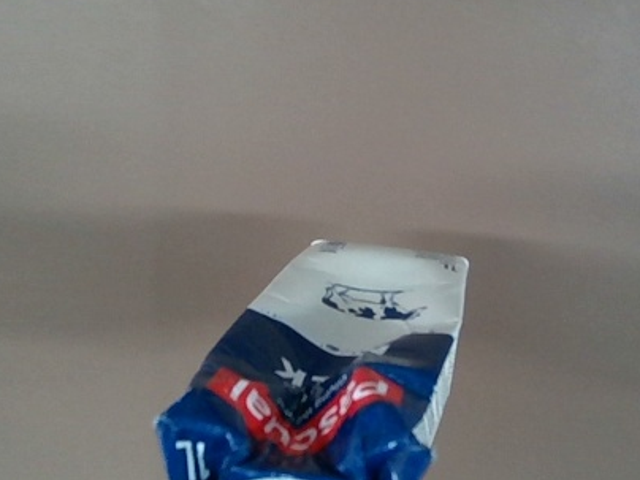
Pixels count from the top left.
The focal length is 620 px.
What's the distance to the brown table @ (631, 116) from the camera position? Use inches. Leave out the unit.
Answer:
15.8
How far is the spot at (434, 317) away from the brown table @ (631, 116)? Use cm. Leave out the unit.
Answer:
27.7
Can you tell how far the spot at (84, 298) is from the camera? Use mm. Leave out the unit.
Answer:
469
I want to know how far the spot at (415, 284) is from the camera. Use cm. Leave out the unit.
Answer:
24.5
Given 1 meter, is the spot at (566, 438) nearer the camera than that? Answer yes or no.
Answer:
yes
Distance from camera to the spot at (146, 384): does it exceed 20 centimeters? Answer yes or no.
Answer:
yes
